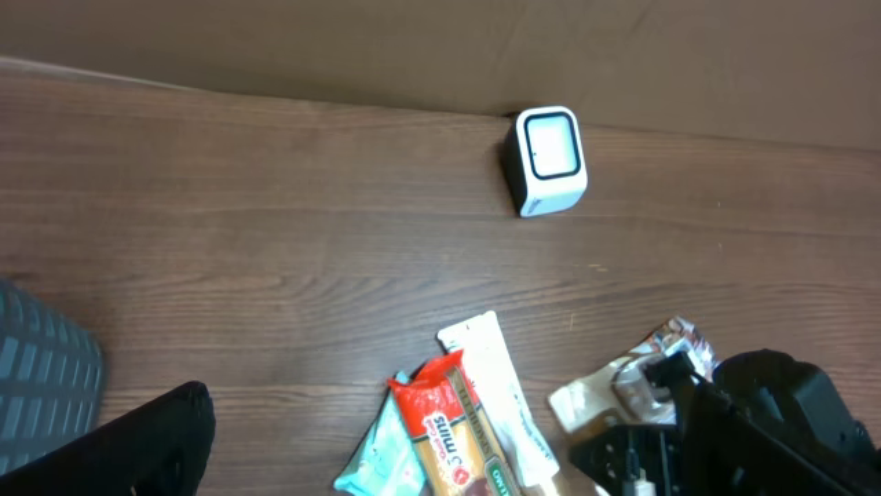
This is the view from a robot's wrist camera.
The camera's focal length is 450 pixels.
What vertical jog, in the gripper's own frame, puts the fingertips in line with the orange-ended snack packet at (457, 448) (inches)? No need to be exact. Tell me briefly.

Shift 12 inches down to line up.

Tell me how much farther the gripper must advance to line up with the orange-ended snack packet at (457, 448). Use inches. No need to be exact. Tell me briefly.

About 10 inches, forward only.

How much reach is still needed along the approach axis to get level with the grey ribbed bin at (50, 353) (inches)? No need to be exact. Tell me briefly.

Approximately 8 inches.

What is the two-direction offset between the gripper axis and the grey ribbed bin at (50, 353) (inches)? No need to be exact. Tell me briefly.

You'd move 12 inches to the left and 6 inches down.

